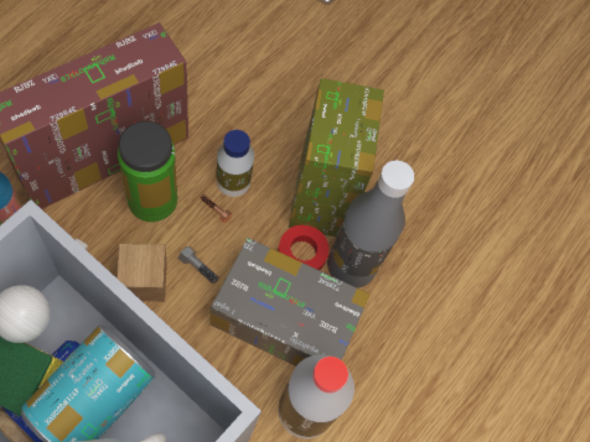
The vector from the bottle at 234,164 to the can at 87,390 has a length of 318 mm.
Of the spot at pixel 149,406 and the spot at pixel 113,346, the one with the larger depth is the spot at pixel 149,406.
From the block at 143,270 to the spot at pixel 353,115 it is 284 mm.
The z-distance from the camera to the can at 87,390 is 664 mm.
